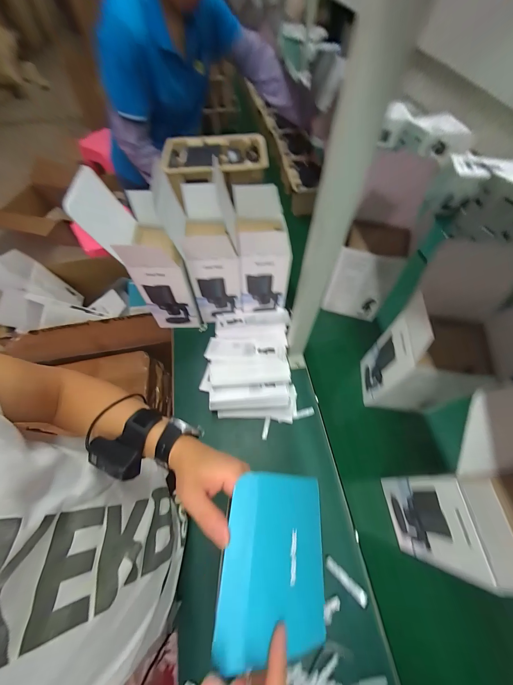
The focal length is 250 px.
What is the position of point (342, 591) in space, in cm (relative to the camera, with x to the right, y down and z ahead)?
(15.4, 44.8, 45.7)

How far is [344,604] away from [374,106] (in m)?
0.71

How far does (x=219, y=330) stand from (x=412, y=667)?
1.08 meters

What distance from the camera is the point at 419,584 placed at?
860 millimetres

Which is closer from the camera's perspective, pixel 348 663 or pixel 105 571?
pixel 105 571

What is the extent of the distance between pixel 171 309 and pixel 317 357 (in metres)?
0.44

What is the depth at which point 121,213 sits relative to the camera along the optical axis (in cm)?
55.4

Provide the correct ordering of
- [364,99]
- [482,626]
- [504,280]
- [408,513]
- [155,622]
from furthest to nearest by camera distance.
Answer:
[482,626], [408,513], [504,280], [155,622], [364,99]

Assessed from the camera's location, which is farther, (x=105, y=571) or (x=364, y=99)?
(x=105, y=571)

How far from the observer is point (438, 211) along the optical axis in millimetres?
963

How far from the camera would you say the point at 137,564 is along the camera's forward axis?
30.0cm

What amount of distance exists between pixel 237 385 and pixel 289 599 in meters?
0.37

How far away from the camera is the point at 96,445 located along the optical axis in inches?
12.24

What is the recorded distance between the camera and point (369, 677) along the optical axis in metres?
0.41

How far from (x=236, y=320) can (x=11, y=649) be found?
1.951 ft

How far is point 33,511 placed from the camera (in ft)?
0.71

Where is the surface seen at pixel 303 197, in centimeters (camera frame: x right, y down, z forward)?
(17.2, -52.9, 93.0)

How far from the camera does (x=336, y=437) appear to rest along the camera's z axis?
2.575 feet

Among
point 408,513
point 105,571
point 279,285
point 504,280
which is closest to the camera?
point 105,571

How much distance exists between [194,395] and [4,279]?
0.90m

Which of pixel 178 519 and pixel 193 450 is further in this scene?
pixel 178 519

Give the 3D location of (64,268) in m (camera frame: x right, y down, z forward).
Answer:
(-0.875, -0.336, 1.160)

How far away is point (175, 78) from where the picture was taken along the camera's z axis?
73.2 cm
